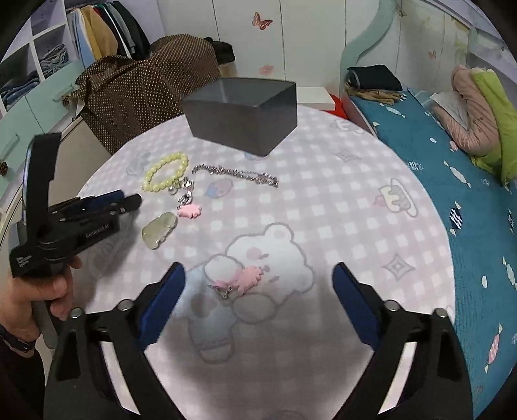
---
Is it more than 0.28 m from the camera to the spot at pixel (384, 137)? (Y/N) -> Y
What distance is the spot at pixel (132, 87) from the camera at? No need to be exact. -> 0.50 m from the camera.
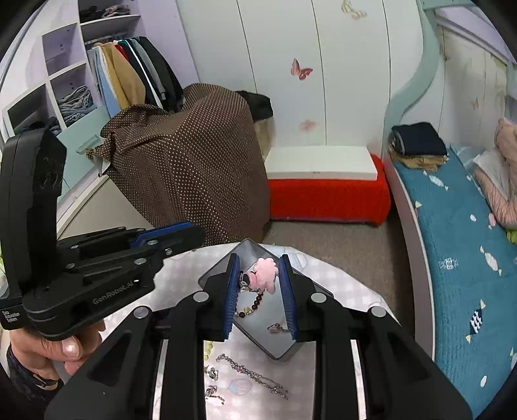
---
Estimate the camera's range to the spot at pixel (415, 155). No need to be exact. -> It's roughly 0.75 m from the lens.
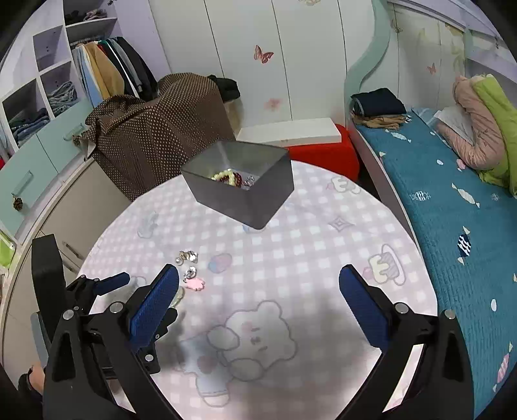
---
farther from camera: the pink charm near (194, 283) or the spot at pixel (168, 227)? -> The spot at pixel (168, 227) is the more distant one.
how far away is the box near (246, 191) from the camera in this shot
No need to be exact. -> It's roughly 0.21 m from the lens.
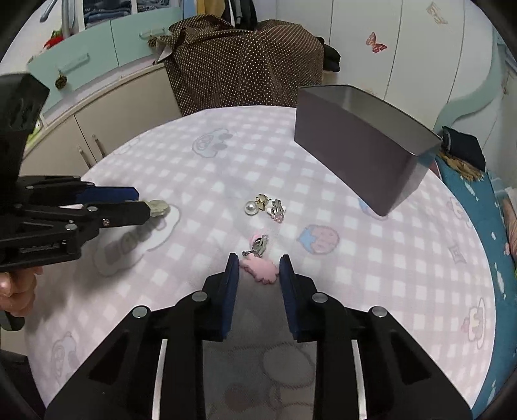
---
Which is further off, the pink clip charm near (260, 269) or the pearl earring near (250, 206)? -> The pearl earring, by depth.
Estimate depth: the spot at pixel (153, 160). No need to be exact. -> I'd estimate 0.22 m.
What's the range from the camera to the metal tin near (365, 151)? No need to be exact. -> 0.14 m, roughly.
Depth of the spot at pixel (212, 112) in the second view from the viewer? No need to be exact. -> Looks like 0.66 m.
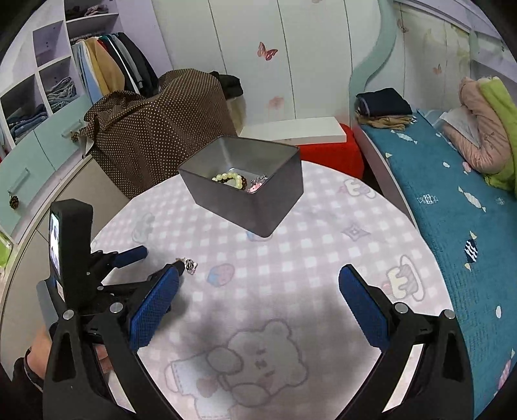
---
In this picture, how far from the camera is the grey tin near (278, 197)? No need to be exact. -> 0.22 m from the camera.
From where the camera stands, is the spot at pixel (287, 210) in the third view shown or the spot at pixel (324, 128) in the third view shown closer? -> The spot at pixel (287, 210) in the third view shown is nearer the lens.
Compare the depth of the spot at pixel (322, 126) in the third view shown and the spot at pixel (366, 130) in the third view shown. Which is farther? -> Probably the spot at pixel (322, 126) in the third view shown.
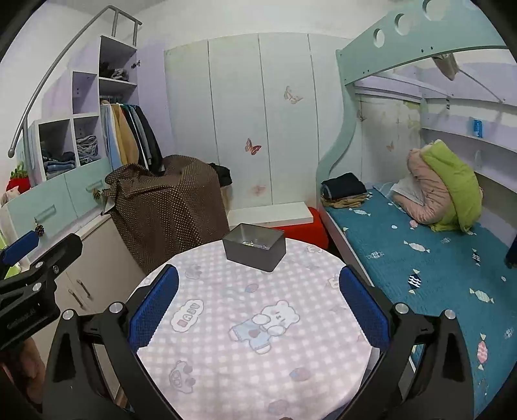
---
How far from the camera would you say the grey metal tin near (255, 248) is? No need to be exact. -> It's 0.46 m away.
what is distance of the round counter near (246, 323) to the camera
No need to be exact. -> The round counter near (246, 323) sits about 0.34 m away.
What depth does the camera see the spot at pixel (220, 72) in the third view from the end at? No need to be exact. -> Somewhere near 0.56 m.
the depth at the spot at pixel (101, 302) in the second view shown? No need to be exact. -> 0.06 m from the camera.
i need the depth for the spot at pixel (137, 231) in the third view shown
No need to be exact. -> It's about 0.31 m away.
